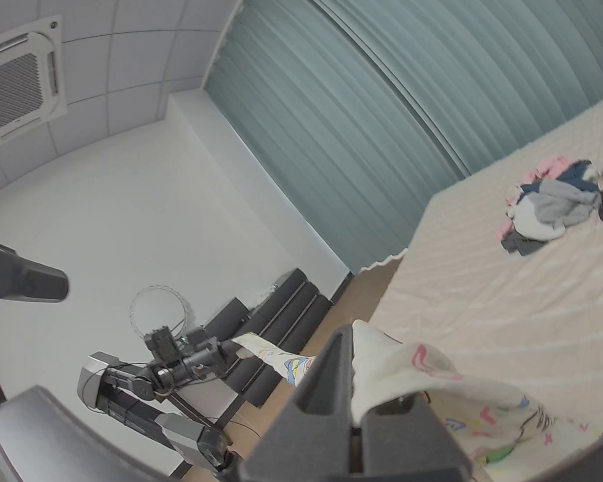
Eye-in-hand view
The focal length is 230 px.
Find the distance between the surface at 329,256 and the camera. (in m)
about 2.55 metres

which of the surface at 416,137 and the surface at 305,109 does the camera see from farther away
the surface at 305,109

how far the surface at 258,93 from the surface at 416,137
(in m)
about 1.59 metres

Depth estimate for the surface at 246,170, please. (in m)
about 2.37 metres

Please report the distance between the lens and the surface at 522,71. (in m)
about 0.71 metres

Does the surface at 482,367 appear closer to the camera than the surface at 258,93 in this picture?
yes

